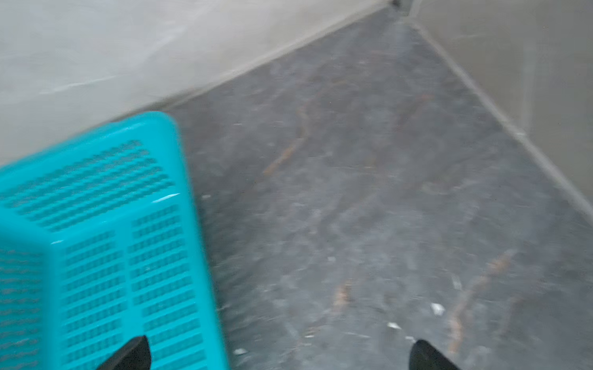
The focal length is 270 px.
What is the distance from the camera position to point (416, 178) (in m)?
0.331

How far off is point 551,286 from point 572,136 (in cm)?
17.5

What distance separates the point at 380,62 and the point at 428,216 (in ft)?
0.734

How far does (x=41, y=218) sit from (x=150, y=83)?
0.219 metres

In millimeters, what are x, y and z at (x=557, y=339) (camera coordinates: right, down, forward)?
(243, 136, 258)

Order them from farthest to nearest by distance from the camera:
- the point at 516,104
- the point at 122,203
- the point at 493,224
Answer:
the point at 516,104 → the point at 122,203 → the point at 493,224

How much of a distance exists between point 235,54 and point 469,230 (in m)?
0.385

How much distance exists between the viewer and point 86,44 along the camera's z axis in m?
0.315

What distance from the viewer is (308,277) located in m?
0.294

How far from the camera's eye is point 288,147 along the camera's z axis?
362 mm

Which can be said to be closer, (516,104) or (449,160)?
(449,160)

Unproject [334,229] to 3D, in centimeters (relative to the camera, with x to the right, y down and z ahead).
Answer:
(4.3, 5.0, 31.3)

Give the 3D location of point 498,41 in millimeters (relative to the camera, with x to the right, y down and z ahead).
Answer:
(262, -174, 373)

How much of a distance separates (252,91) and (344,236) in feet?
0.795

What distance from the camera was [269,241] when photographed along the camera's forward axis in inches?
12.37

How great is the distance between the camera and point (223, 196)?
342 millimetres

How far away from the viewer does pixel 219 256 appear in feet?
1.026

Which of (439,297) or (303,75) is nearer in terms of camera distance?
(439,297)

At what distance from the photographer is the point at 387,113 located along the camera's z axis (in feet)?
1.214

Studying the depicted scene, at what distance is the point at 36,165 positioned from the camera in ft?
0.852

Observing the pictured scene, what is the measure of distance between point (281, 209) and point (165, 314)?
6.84 inches

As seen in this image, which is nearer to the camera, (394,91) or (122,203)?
(122,203)

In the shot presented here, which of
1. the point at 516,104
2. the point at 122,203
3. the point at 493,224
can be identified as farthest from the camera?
the point at 516,104
